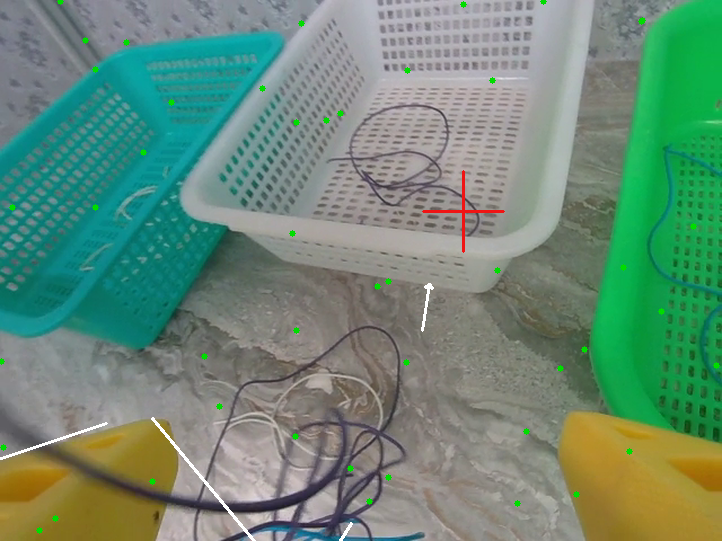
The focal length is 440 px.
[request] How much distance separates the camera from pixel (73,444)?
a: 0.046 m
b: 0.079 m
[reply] b
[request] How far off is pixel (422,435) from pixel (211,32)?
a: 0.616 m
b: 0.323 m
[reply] a
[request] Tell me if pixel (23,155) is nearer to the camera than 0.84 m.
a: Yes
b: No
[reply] a
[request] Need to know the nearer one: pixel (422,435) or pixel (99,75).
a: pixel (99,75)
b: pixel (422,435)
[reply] b
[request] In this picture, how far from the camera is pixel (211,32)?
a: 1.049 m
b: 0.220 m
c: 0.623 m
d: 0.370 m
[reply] c
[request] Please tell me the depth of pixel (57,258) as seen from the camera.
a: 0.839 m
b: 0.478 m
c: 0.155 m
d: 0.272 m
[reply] b
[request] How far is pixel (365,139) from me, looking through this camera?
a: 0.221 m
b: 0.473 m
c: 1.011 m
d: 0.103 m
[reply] b
